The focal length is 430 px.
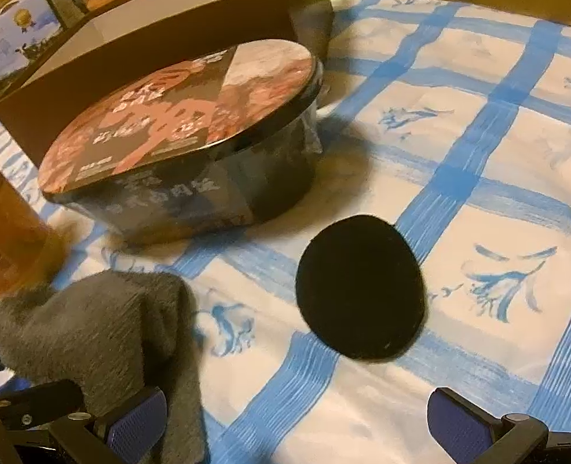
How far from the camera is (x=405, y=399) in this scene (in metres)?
0.186

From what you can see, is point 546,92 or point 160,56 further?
point 160,56

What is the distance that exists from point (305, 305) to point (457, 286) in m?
0.083

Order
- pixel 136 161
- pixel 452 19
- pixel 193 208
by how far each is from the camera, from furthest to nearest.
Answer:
pixel 452 19 → pixel 193 208 → pixel 136 161

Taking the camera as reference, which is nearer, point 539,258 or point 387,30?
point 539,258

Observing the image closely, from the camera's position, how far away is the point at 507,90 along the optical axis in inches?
12.23

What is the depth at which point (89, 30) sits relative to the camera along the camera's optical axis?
1.824 feet

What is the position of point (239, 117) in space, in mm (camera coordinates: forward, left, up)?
(231, 25, 63)

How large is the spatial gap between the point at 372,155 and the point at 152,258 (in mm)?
174

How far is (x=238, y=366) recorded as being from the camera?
0.228 m

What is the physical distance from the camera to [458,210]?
0.249 metres

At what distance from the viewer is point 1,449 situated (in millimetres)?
62

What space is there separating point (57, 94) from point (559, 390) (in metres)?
0.462

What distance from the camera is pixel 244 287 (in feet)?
0.862

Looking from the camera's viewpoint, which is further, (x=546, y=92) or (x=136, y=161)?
(x=546, y=92)

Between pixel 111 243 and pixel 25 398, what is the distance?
184 mm

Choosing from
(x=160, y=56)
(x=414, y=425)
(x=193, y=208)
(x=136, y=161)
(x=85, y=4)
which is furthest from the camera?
(x=85, y=4)

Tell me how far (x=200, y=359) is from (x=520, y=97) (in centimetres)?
30.5

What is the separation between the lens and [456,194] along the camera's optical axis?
25.8 cm

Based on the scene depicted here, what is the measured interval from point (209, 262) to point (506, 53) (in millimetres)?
325

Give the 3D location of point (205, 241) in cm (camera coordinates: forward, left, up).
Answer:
(30.0, 5.6, -0.6)

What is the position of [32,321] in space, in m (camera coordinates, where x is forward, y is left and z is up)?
(0.212, 0.144, -0.046)

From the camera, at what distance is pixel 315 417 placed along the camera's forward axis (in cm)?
19.5
